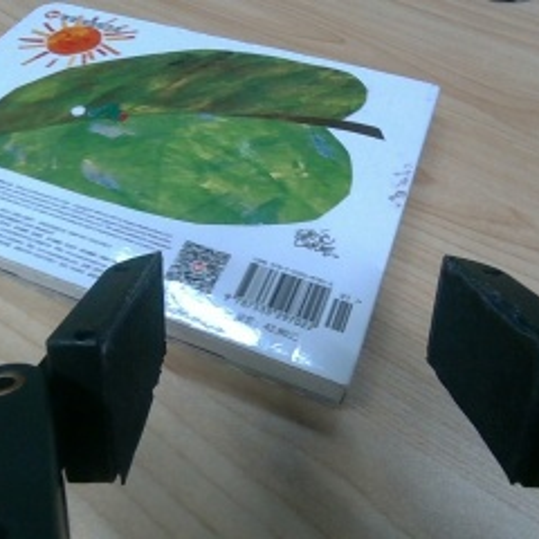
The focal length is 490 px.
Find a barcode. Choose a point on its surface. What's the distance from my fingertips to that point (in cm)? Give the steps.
Where the fingertips would meet: pixel (289, 297), depth ~ 11.2 cm
Barcode: pixel (286, 297), depth ~ 13.4 cm
Ahead = object depth - fingertip depth = 13.4 - 11.2 = 2.2 cm
Right of the fingertips ~ 0.1 cm
Down from the fingertips ~ 0.1 cm
Distance = sqrt(ahead**2 + right**2 + down**2) = sqrt(2.2**2 + 0.1**2 + 0.1**2) = 2.2 cm
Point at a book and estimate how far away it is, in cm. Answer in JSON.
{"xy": [126, 138], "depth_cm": 16.9}
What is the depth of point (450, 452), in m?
0.12
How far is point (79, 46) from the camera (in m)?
0.20
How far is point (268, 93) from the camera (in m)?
0.18
